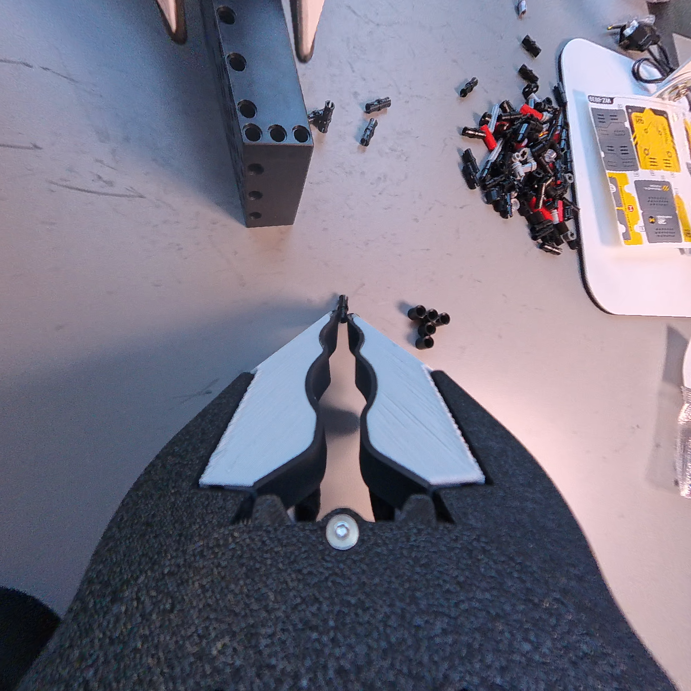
Is the spot at pixel [28, 533] nearer than 7.5 inches to the camera or not? True or false?

True.

How far is the spot at pixel [179, 54] from me, looking through this camera? Round it.

Approx. 6 inches.

Does the gap between the lens and the spot at pixel [374, 362] exceed 2.1 inches? True or false?

True.

Out of the spot at pixel [680, 301] and the spot at pixel [25, 378], which is closer in?

The spot at pixel [25, 378].

